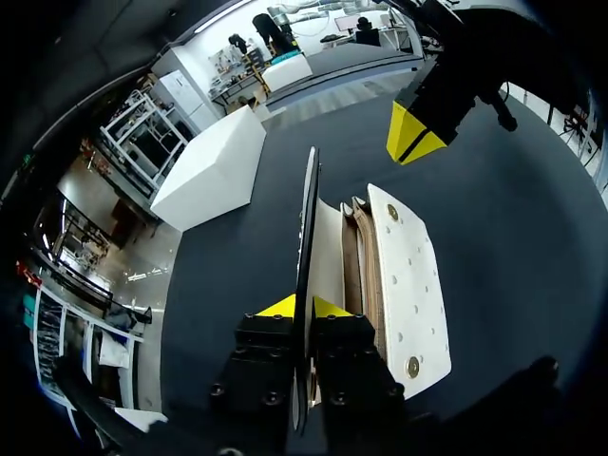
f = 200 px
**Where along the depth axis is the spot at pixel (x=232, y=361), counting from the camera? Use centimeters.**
about 6.4cm

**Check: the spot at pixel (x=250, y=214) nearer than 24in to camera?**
yes

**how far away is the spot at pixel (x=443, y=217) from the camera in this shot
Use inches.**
about 10.7in

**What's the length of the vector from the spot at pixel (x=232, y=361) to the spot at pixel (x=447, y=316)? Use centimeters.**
about 26.6cm

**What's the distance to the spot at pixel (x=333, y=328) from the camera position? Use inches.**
about 3.2in

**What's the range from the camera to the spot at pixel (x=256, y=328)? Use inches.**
about 3.1in

